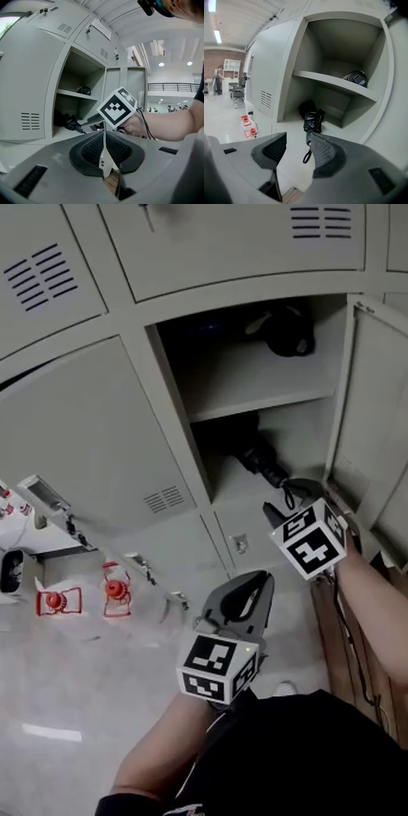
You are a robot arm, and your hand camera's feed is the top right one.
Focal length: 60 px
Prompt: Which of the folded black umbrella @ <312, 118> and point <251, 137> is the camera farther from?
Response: Point <251, 137>, by depth.

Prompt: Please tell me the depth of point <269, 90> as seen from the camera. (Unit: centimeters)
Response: 20.2 cm, roughly.

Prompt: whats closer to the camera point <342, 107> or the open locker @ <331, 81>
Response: The closer one is the open locker @ <331, 81>.

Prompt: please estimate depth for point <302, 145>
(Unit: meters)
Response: Estimated at 0.165 m.

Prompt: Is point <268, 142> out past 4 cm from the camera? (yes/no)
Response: yes

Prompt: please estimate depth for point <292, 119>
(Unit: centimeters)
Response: It's 27.3 cm away.

